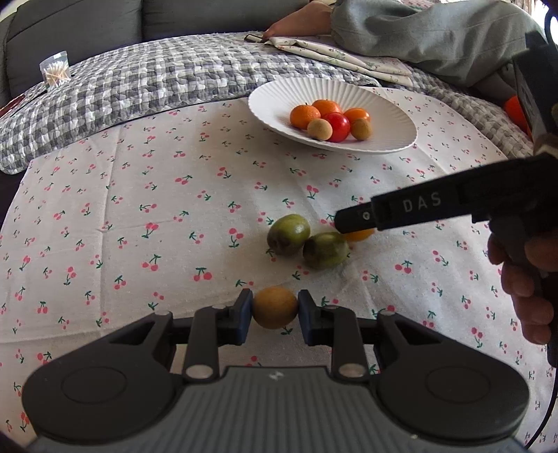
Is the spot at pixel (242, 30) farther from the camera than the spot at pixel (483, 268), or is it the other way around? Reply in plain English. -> the spot at pixel (242, 30)
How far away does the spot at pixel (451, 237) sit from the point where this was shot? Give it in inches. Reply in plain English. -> Estimated at 8.5 inches.
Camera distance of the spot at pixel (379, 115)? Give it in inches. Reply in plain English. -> Approximately 12.5 inches.
